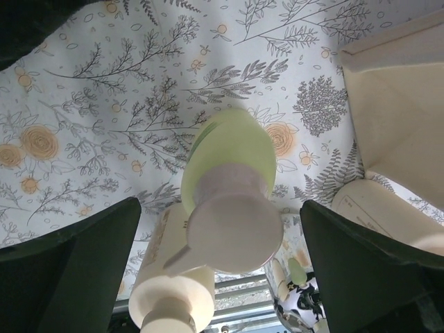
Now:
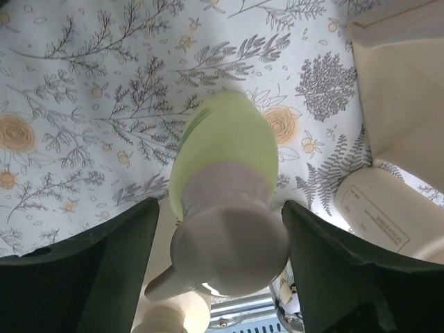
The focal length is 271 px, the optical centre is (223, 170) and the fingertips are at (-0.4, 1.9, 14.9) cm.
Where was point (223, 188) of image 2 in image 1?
[228, 184]
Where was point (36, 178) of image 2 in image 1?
[56, 184]
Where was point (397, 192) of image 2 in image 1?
[386, 201]
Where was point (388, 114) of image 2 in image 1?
[376, 130]
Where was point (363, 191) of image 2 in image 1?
[356, 200]
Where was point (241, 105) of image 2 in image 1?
[244, 119]
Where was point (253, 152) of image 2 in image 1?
[253, 158]
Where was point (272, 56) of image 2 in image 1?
[272, 78]
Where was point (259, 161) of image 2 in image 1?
[259, 165]
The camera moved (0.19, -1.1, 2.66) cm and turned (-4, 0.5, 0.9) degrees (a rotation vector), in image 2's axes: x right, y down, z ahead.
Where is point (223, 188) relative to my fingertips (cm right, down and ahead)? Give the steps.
Match in image 1: (228, 184)
Lens distortion: small
Corrected for the turn = (228, 184) rotated by (4, -0.5, -0.9) degrees = (226, 165)
Shift in y = 165 - 188 = -23 px
Pixels from centre = 165 - 170 = -5 px
Depth = (focal length * move down - pixels from centre * move ahead) / shift = (271 * (-1.1) - (-5) * 2.66) / (-23) = (-298.1 - (-13.3)) / (-23) = -284.8 / (-23) = 12.4 cm
Right of the camera = (x - centre x) * depth / focal length = (223 - 223) * 12.4 / 271 = 0.0 cm
Down from the camera = (y - centre y) * depth / focal length = (188 - 170) * 12.4 / 271 = 0.8 cm
From the fingertips = (right, down, depth) - fingertips = (0.0, 0.8, 12.4) - (-0.4, 1.9, 14.9) = (0.4, -1.1, -2.5) cm
Would the fingertips close on that exact spot? no
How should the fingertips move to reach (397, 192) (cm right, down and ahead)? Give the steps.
Match in image 1: (386, 201)
Lens distortion: small
Corrected for the turn = (386, 201) rotated by (4, -0.5, -0.9) degrees = (382, 179)
Shift in x = 382 - 397 = -15 px
Pixels from centre = 382 - 223 = 159 px
Depth = (focal length * move right - pixels from centre * move ahead) / shift = (271 * 0.19 - 159 * 2.66) / (-15) = (51.49 - 422.94) / (-15) = -371.45 / (-15) = 24.8 cm
Right of the camera ≈ 16.1 cm
Down from the camera ≈ 2.1 cm
From the fingertips = (right, down, depth) - fingertips = (16.1, 2.1, 24.8) - (-0.4, 1.9, 14.9) = (16.5, 0.2, 9.9) cm
Would the fingertips close on that exact spot? no
